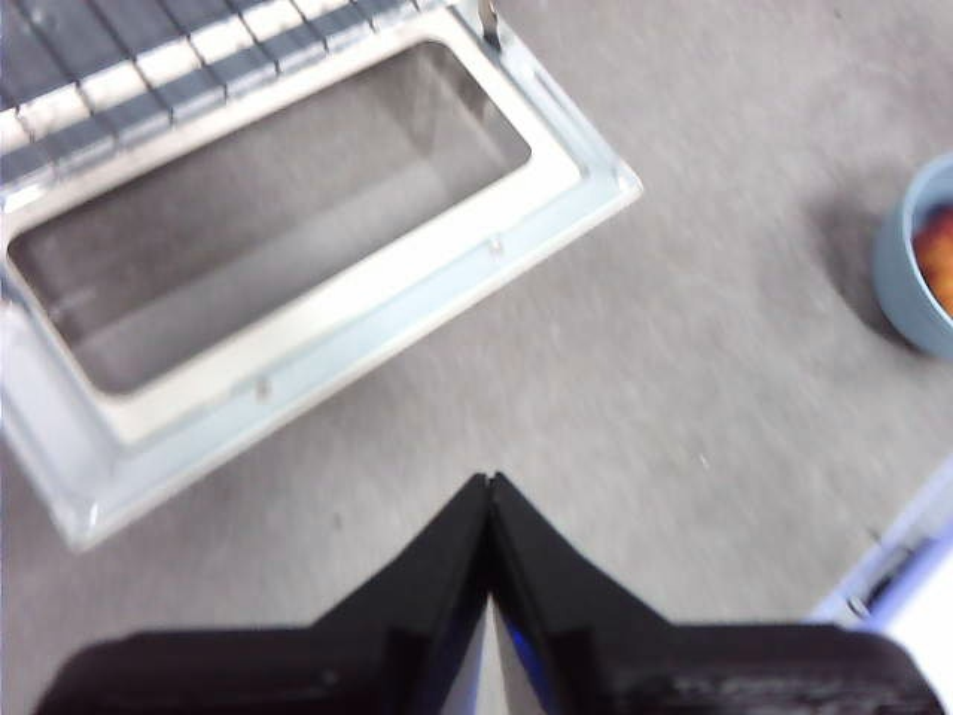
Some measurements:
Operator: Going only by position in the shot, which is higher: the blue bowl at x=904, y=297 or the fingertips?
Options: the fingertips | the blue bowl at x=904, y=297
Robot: the blue bowl at x=904, y=297
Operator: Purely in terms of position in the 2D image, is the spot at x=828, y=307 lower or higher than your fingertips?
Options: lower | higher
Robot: higher
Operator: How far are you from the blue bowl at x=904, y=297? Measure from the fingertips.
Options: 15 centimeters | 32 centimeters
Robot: 32 centimeters
